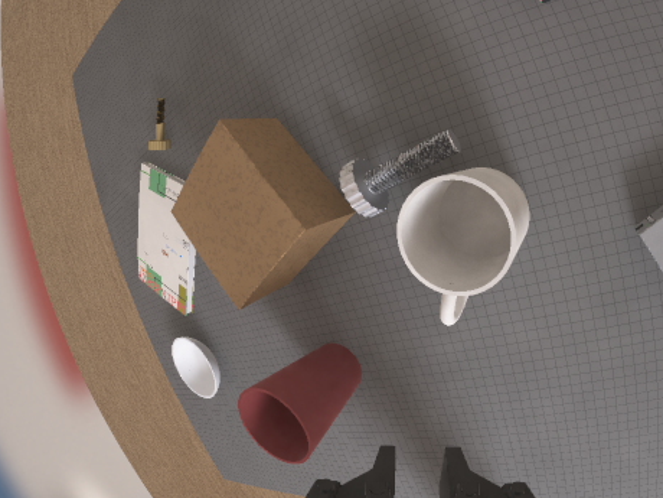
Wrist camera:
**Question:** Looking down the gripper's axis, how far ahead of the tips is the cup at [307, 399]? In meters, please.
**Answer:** It's 0.17 meters.

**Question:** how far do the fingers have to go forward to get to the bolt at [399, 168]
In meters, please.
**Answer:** It's 0.21 meters.

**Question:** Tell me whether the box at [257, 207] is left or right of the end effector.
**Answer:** For the box at [257, 207], it's left.

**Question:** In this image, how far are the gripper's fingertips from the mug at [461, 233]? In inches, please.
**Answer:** It measures 9 inches.

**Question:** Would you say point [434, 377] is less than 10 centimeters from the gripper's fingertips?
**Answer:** nope

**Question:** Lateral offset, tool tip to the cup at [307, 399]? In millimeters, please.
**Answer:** Maybe 84 millimeters left.

